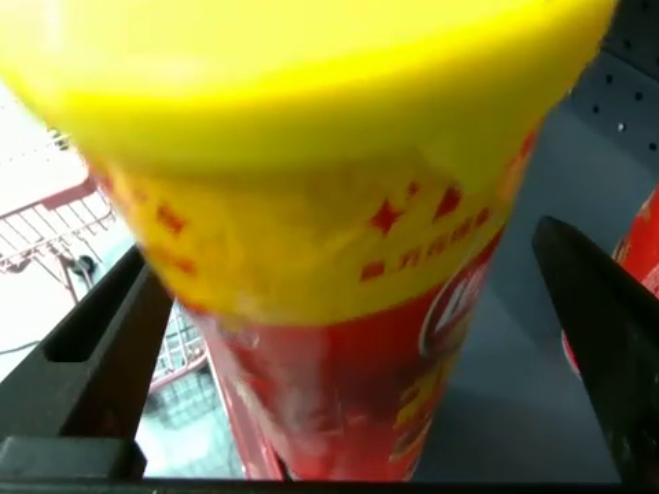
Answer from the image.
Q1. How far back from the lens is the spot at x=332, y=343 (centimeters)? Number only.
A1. 6.5

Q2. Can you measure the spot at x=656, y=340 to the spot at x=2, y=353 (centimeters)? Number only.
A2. 158.0

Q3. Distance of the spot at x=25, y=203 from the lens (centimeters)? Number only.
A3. 63.6

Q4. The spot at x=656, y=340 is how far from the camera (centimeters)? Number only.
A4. 8.1

